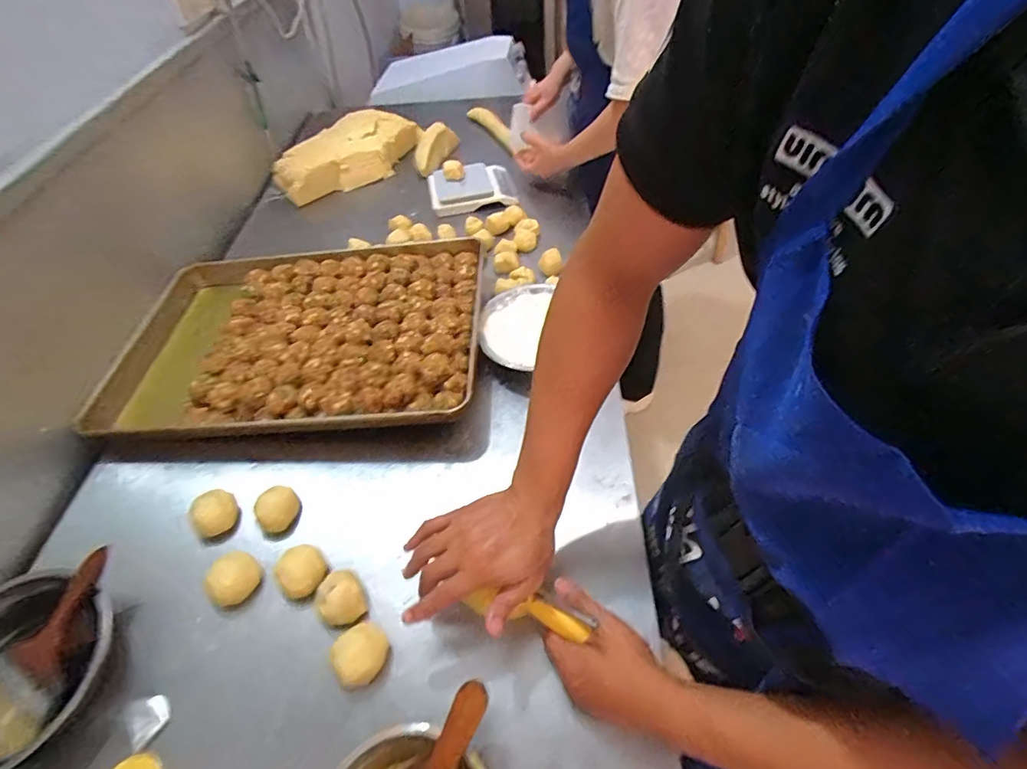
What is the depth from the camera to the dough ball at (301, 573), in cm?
59.8
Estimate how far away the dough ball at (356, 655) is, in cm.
54.2
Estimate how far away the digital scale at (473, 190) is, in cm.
111.8
